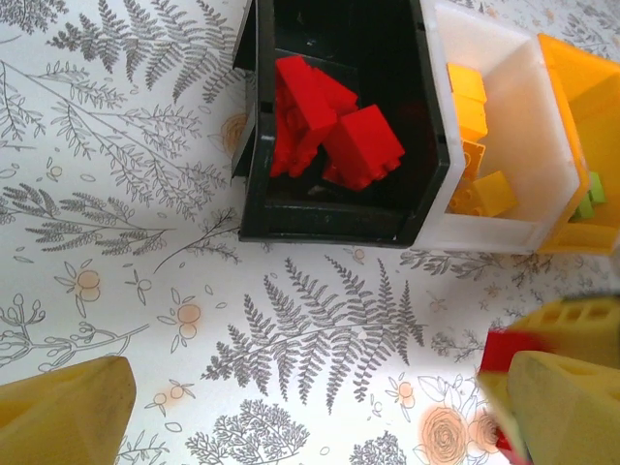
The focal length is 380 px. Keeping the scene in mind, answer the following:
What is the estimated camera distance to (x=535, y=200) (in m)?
0.30

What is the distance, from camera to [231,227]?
249 mm

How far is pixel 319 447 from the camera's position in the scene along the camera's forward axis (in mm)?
229

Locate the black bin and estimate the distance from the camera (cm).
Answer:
(329, 225), 23.4 cm

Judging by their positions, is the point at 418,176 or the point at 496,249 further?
the point at 496,249

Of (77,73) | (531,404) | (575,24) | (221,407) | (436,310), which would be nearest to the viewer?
(531,404)

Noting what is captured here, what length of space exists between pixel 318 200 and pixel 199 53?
14.0 centimetres

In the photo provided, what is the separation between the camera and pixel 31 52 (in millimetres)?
233

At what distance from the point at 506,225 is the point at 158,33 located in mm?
292

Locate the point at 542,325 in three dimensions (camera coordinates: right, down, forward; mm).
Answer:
(126, 50, 204)

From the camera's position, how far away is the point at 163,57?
26.6 centimetres

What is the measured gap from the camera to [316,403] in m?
0.24

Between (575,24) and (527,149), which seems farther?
(575,24)

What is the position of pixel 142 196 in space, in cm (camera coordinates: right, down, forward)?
(-10.6, -2.3, 23.3)

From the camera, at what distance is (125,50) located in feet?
0.84

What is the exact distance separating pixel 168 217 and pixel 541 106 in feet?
0.96

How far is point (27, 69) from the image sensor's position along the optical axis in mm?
229

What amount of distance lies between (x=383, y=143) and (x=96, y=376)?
8.07 inches
